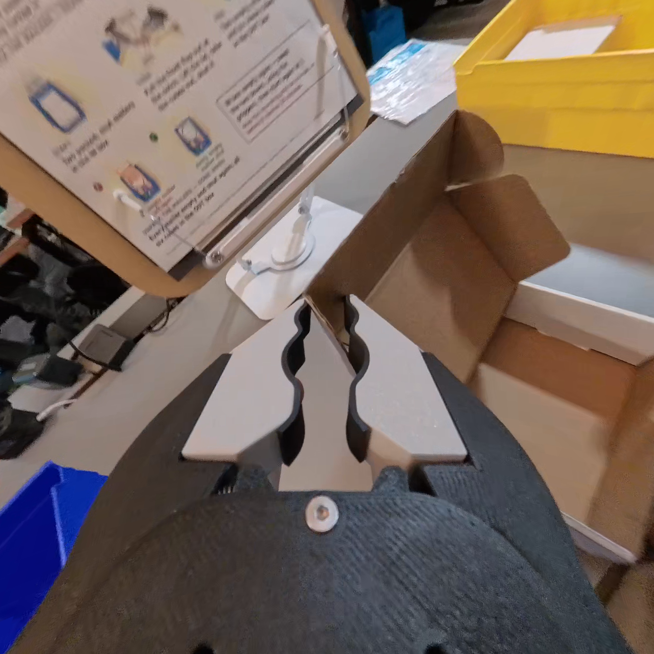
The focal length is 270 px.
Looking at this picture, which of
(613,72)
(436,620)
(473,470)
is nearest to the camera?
(436,620)

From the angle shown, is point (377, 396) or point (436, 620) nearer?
point (436, 620)

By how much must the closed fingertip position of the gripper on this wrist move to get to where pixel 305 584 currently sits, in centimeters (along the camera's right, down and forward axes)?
(-0.3, 5.4, -11.1)

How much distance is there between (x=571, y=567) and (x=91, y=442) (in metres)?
0.562

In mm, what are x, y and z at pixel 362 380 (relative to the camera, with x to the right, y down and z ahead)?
(11, 16, 84)

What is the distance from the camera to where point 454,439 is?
67 millimetres

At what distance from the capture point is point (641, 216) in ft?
0.911

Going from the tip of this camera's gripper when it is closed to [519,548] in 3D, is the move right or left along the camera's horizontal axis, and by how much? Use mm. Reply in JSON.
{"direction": "right", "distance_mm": 34}

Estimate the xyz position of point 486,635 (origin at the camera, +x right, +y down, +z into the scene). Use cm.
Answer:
(2.2, 4.2, 3.8)

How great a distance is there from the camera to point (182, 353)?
43.9 centimetres

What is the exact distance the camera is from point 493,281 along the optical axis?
0.222 m

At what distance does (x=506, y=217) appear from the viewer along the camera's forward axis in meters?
0.194

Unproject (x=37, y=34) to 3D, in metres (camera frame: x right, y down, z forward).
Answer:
(-0.212, -0.214, 0.201)

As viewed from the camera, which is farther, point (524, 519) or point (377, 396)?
point (377, 396)

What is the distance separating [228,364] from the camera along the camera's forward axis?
0.294 feet

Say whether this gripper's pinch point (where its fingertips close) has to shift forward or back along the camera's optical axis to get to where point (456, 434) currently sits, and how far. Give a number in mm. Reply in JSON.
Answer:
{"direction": "back", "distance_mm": 84}

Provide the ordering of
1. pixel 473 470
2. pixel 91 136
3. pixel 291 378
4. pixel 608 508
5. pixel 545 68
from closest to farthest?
pixel 473 470 < pixel 291 378 < pixel 608 508 < pixel 91 136 < pixel 545 68

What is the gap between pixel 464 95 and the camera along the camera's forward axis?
373mm

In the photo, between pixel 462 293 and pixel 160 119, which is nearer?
pixel 462 293

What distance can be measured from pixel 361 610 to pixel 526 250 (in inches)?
9.41

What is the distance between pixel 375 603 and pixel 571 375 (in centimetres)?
27.2

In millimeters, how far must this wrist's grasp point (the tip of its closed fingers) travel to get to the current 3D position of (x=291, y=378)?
75

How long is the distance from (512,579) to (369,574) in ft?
0.073

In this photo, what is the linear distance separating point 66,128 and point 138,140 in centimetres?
4.8

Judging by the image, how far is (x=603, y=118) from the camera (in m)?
0.299

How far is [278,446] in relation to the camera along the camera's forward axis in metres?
0.069

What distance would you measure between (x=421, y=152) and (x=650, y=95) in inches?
11.88
